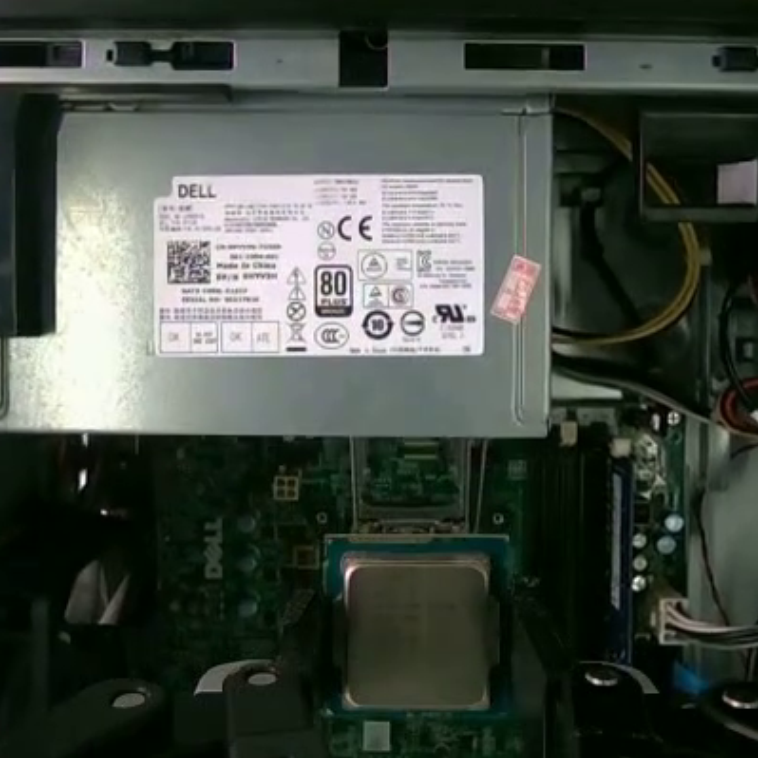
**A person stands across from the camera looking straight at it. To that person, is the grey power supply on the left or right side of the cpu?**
right

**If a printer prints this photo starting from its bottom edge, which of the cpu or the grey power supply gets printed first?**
the cpu

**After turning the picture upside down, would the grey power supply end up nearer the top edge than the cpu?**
no

